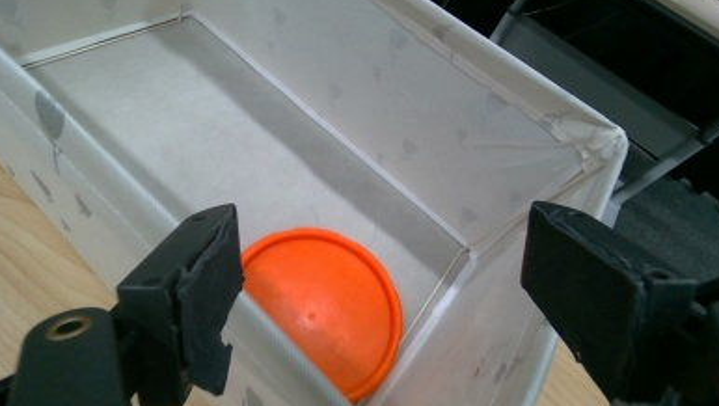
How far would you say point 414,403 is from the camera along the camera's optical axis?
10.59 inches

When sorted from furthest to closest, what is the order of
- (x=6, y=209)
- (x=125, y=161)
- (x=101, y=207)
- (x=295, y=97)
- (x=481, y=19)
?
(x=481, y=19)
(x=295, y=97)
(x=125, y=161)
(x=6, y=209)
(x=101, y=207)

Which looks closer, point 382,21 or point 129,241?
point 129,241

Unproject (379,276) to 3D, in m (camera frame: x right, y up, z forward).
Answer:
(0.017, -0.063, 0.352)

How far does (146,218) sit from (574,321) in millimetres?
143

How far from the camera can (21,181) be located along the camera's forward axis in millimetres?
294

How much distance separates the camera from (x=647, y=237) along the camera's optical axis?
67.13 inches

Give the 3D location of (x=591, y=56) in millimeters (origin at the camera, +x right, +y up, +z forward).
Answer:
(879, 556, 1541)

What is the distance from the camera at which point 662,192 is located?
191.1 centimetres

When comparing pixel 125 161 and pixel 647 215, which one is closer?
pixel 125 161

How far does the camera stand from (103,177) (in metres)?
0.157

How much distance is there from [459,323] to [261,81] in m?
0.344

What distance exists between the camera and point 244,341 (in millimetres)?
147

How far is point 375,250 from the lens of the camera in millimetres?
395

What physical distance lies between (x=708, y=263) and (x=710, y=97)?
75.4cm

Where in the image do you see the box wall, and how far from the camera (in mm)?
[477,373], 213 mm

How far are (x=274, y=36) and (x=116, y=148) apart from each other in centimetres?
20.4

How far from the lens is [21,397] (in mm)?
47
